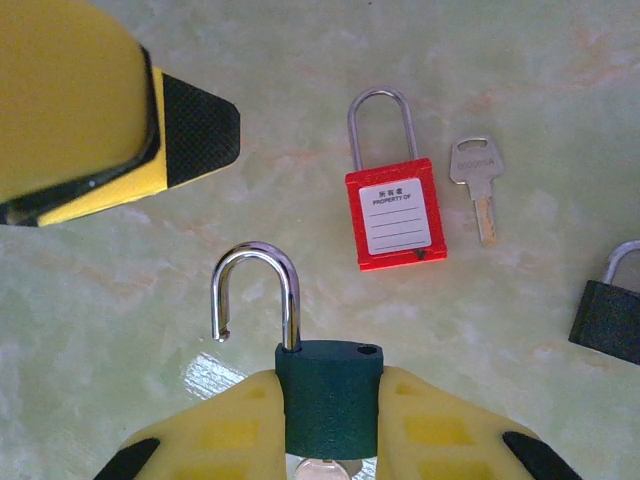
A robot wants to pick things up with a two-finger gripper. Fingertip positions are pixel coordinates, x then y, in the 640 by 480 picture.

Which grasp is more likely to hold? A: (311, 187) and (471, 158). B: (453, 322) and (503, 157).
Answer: A

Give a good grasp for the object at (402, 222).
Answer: [[333, 229], [461, 207]]

